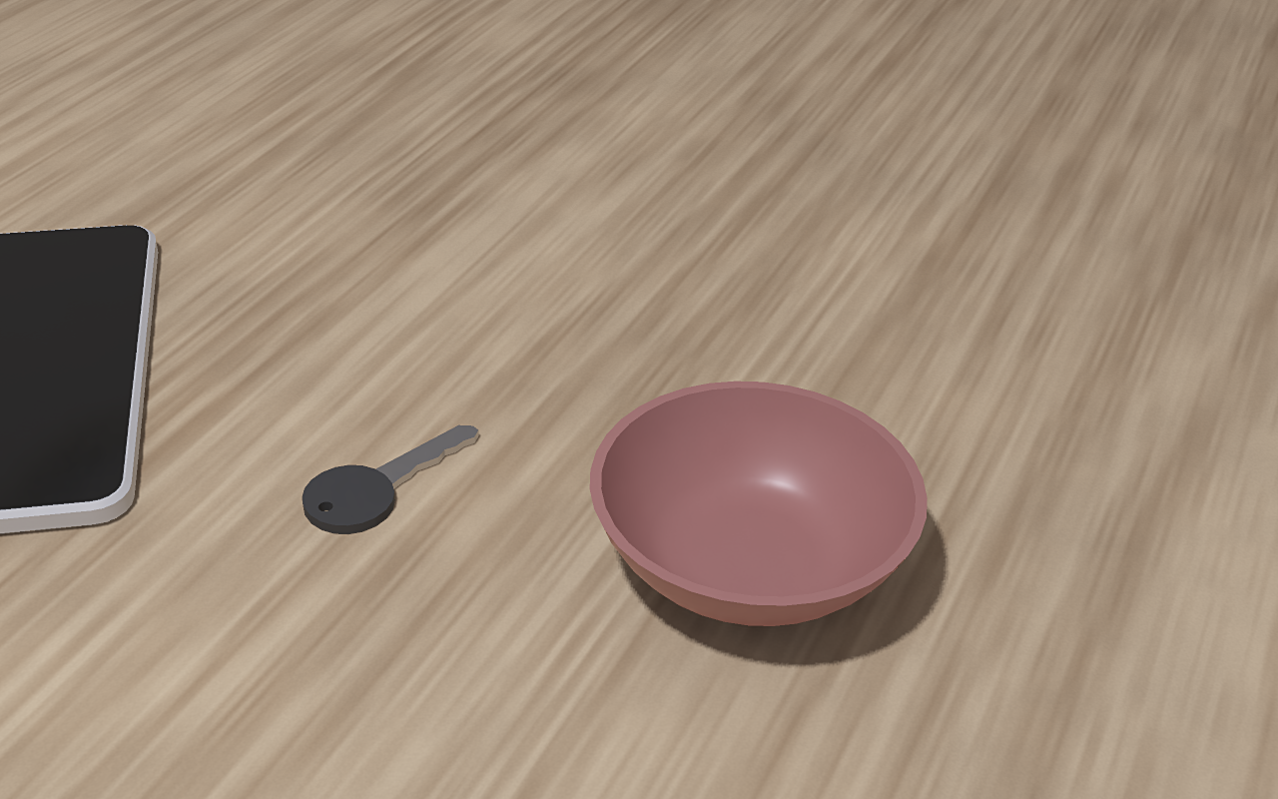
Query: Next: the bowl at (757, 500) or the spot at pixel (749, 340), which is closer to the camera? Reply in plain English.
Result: It looks like the bowl at (757, 500) is nearer.
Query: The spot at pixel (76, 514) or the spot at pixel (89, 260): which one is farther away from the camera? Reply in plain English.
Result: That would be the spot at pixel (89, 260).
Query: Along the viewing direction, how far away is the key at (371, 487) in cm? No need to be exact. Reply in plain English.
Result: I'd estimate 43 cm.
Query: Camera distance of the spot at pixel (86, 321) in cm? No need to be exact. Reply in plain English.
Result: The depth is 48 cm.
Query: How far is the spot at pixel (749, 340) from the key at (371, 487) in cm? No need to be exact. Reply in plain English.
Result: Just about 14 cm.
